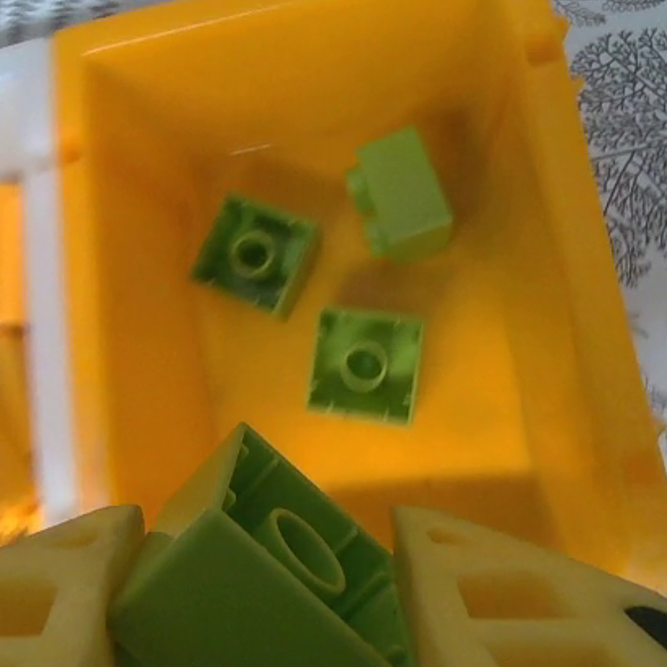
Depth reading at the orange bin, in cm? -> The photo places the orange bin at a depth of 18.4cm.
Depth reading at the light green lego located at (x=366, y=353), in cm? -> The photo places the light green lego located at (x=366, y=353) at a depth of 18.8cm.
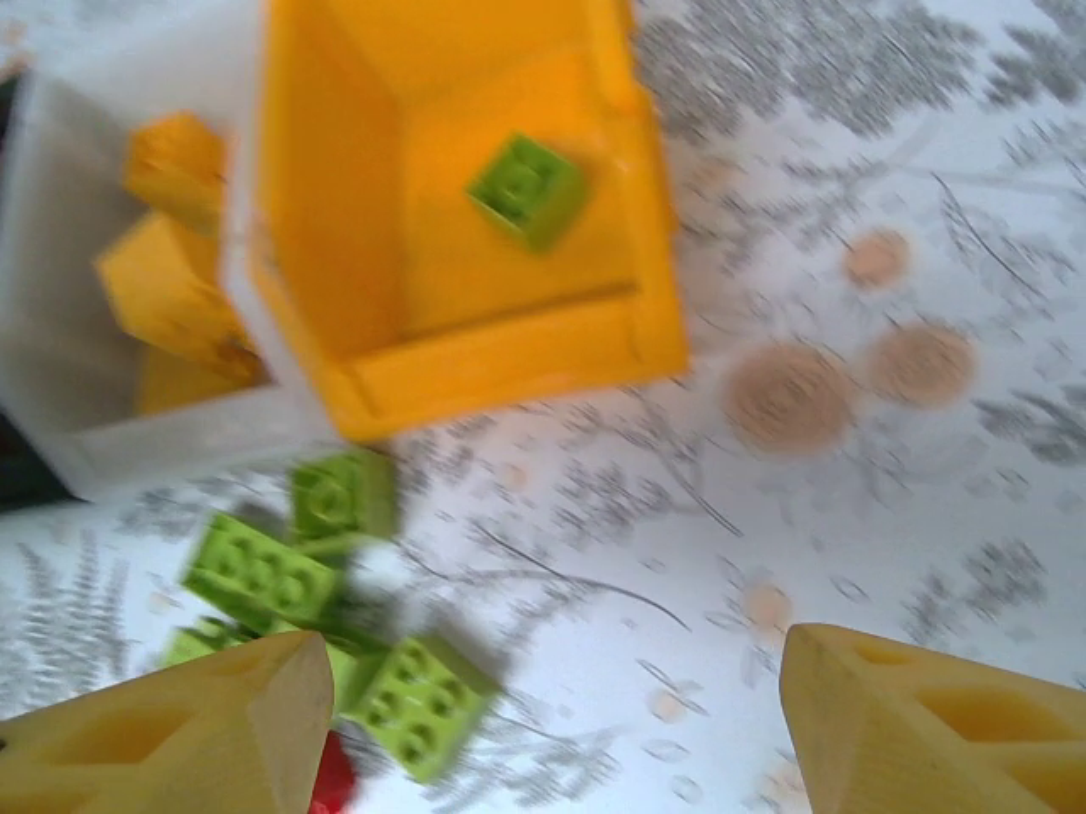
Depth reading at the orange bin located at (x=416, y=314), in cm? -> The photo places the orange bin located at (x=416, y=314) at a depth of 26.4cm.
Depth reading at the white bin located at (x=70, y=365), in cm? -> The photo places the white bin located at (x=70, y=365) at a depth of 25.3cm.
